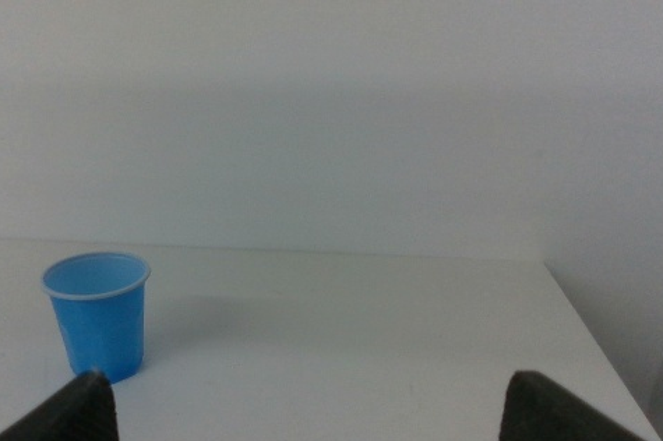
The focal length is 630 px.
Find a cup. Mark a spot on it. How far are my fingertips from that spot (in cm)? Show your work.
Where the fingertips would meet: pixel (306, 424), depth ~ 11.9 cm
Cup: pixel (98, 317), depth ~ 41.3 cm
Ahead = object depth - fingertip depth = 41.3 - 11.9 = 29.4 cm
Right of the fingertips ~ -11.8 cm
Down from the fingertips ~ 0.9 cm
Straight-line distance = sqrt(ahead**2 + right**2 + down**2) = sqrt(29.4**2 + (-11.8)**2 + 0.9**2) = 31.7 cm
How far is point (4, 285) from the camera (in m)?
0.595
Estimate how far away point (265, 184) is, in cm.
63.6
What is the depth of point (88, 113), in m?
0.619
